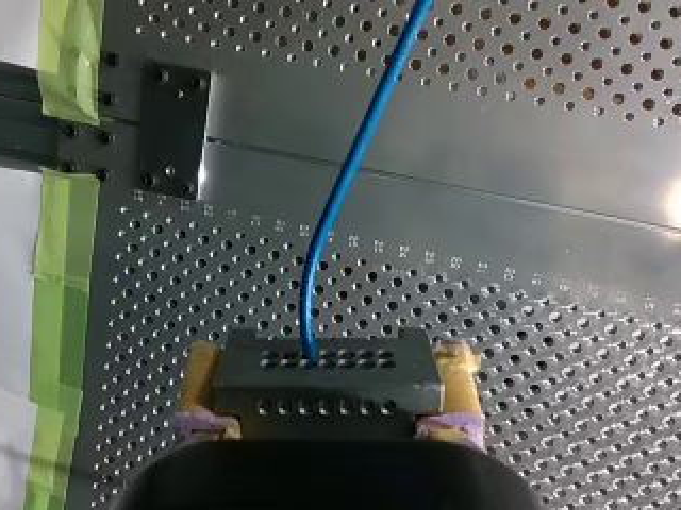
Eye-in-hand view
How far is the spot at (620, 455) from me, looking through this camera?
The spot at (620, 455) is at a depth of 47.9 centimetres.
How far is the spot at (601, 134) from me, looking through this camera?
The spot at (601, 134) is at a depth of 43.7 centimetres.
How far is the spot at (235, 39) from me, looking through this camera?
The spot at (235, 39) is at a depth of 46.1 centimetres.
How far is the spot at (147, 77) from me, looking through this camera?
The spot at (147, 77) is at a depth of 47.3 centimetres.
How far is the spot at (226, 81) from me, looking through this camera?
The spot at (226, 81) is at a depth of 46.7 centimetres.
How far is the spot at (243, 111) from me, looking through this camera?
The spot at (243, 111) is at a depth of 46.9 centimetres.
